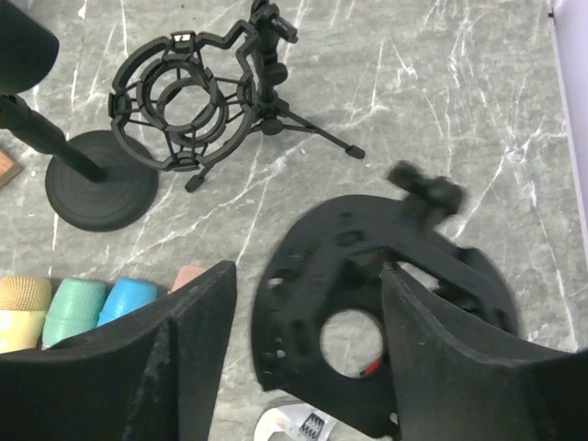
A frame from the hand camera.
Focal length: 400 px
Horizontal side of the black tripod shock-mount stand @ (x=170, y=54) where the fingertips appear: right
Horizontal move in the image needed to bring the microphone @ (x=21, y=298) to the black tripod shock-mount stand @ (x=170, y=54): right.
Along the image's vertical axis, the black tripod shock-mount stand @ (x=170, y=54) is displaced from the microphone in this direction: up.
